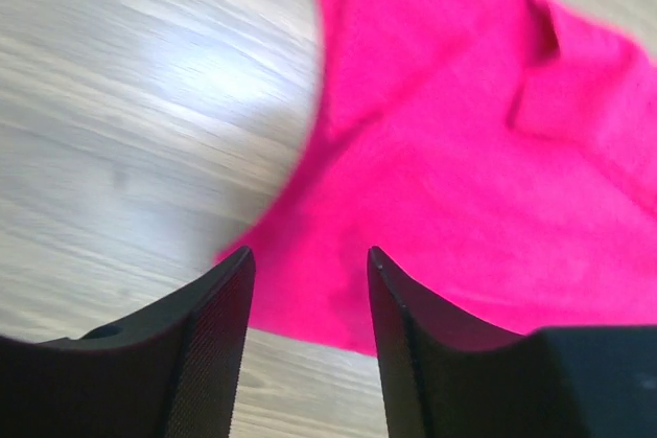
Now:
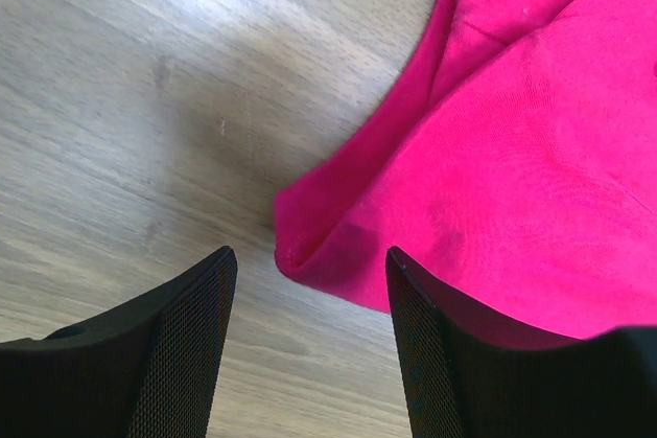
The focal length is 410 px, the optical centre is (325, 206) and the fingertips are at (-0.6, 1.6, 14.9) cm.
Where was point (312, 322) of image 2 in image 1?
[264, 358]
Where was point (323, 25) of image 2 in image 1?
[236, 128]
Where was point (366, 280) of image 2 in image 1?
[302, 315]
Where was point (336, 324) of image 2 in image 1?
[285, 358]
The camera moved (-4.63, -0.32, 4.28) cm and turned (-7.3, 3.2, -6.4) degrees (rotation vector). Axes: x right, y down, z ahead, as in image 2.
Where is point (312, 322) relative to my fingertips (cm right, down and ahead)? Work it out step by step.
Same point in image 1: (264, 358)
Lens distortion: small
Without the rotation = (264, 358) rotated by (7.3, -3.2, 6.4) degrees = (230, 294)
Disparity in x = 230 - 312 = -82 px
Pixels from centre = 230 - 325 = -95 px
Depth = (focal length × move right - pixels from centre × move ahead) / disparity = (410 × (-4.63) - (-95) × 4.28) / (-82) = (-1898.3 - (-406.6)) / (-82) = -1491.7 / (-82) = 18.2 cm
Right of the camera = (x - centre x) × depth / focal length = (312 - 325) × 18.2 / 410 = -0.6 cm
Down from the camera = (y - centre y) × depth / focal length = (322 - 206) × 18.2 / 410 = 5.1 cm
From the fingertips = (right, down, depth) - fingertips = (-0.6, 5.1, 18.2) - (-0.6, 1.6, 14.9) = (0.0, 3.5, 3.3) cm
Is that point where the fingertips would close? no
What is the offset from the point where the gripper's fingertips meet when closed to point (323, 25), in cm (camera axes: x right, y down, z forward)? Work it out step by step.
Same point in image 1: (236, 128)
Lens distortion: small
Without the rotation = (236, 128) rotated by (7.3, -3.2, 6.4) degrees = (221, 59)
Disparity in x = 221 - 323 = -102 px
Pixels from centre = 221 - 325 = -104 px
Depth = (focal length × move right - pixels from centre × move ahead) / disparity = (410 × (-4.63) - (-104) × 4.28) / (-102) = (-1898.3 - (-445.12)) / (-102) = -1453.18 / (-102) = 14.2 cm
Right of the camera = (x - centre x) × depth / focal length = (323 - 325) × 14.2 / 410 = -0.1 cm
Down from the camera = (y - centre y) × depth / focal length = (25 - 206) × 14.2 / 410 = -6.3 cm
From the fingertips = (right, down, depth) - fingertips = (-0.1, -6.3, 14.2) - (-0.6, 1.6, 14.9) = (0.5, -7.9, -0.7) cm
Is that point where the fingertips would close? no
